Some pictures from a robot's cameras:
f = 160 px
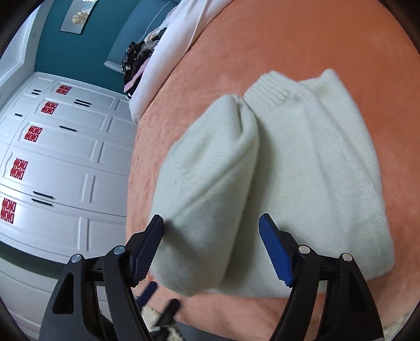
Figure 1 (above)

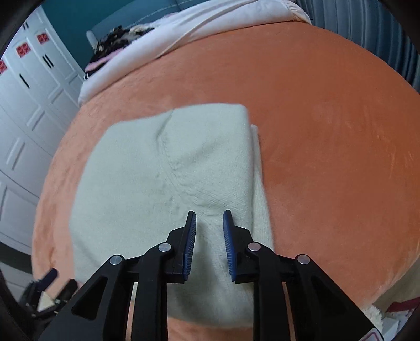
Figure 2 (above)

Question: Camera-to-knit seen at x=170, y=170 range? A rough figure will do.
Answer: 171 mm

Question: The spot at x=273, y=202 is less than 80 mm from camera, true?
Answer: nope

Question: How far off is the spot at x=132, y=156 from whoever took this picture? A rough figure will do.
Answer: 203 mm

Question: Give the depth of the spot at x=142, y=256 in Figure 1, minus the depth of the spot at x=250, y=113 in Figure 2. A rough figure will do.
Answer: -177 mm

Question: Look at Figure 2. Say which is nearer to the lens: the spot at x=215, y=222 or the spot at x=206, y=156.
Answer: the spot at x=215, y=222

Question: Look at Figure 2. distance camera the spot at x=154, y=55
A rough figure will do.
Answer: 649 mm

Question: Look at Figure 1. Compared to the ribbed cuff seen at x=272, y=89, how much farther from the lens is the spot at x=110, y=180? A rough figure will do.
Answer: 1084 mm

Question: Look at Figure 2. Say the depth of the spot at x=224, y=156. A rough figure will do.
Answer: 159 mm

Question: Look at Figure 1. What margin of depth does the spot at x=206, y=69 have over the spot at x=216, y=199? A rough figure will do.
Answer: 263 mm

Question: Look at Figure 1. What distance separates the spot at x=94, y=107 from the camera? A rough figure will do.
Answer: 1403 mm

